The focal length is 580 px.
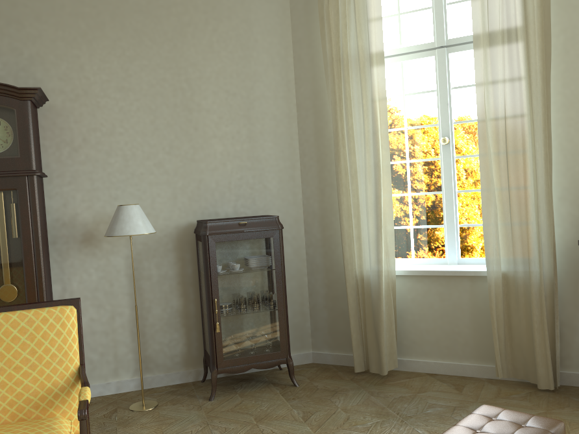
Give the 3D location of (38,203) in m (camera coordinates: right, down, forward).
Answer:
(-1.79, -0.10, 4.14)

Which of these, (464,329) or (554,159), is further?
(464,329)

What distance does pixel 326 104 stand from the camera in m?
5.04

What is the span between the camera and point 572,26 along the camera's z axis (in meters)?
4.09

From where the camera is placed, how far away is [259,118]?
200 inches

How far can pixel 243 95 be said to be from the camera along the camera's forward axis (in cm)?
504

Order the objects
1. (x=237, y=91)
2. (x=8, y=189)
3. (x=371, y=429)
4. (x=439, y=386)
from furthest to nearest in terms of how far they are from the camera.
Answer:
(x=237, y=91), (x=439, y=386), (x=8, y=189), (x=371, y=429)

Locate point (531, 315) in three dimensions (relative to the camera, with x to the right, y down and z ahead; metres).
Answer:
(1.75, 0.71, 4.14)

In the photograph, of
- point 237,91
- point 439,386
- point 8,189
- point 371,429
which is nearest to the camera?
point 371,429

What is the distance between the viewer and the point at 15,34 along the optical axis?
178 inches

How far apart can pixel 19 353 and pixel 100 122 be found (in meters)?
2.40

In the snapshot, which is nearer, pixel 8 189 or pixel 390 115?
pixel 8 189

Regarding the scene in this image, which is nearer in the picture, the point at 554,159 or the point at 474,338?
the point at 554,159

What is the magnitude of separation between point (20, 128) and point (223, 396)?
250 centimetres

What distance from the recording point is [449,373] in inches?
183

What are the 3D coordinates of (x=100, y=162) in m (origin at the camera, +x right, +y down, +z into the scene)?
(-1.54, -0.45, 4.72)

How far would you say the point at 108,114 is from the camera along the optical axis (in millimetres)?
4725

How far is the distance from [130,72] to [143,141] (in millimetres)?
577

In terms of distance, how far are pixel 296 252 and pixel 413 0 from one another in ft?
7.92

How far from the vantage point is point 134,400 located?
457cm

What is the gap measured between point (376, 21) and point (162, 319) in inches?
119

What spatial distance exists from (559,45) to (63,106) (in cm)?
381

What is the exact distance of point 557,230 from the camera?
4.23 m
